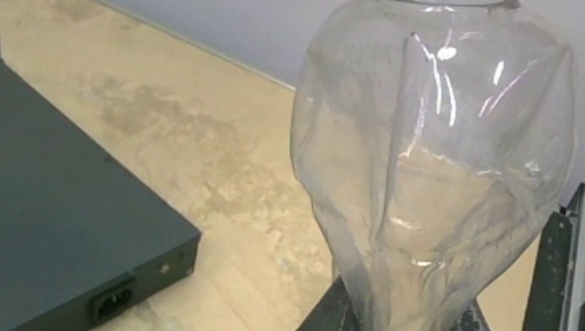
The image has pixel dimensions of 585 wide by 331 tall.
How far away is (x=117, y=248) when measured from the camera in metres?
0.492

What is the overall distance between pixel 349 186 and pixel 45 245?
40.4cm

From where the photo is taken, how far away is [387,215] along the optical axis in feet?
0.357

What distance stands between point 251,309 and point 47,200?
0.159m

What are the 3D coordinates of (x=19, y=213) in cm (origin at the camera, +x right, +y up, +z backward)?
(-17.4, -3.2, -49.9)

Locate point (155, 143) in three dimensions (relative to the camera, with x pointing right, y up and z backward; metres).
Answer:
(-0.118, 0.020, -0.661)

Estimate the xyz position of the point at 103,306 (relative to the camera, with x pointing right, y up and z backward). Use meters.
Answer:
(-0.119, -0.091, -0.480)

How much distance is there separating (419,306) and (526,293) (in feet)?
1.787

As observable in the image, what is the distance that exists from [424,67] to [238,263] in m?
0.471

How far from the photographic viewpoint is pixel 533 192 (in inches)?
4.35

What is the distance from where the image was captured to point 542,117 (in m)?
0.109

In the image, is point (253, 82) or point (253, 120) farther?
point (253, 82)

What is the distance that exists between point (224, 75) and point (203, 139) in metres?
0.122

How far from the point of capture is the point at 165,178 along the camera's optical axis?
627mm

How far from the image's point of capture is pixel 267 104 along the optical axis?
750mm

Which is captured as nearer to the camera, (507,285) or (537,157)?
(537,157)

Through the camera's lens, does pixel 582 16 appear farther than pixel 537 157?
Yes

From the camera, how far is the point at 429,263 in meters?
0.107

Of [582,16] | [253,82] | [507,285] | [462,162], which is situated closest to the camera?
[462,162]

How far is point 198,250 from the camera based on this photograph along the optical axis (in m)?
0.568

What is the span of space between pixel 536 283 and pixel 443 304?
560mm

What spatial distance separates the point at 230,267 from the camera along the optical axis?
56.0 centimetres

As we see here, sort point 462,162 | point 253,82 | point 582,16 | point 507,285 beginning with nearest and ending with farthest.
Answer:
point 462,162, point 507,285, point 582,16, point 253,82
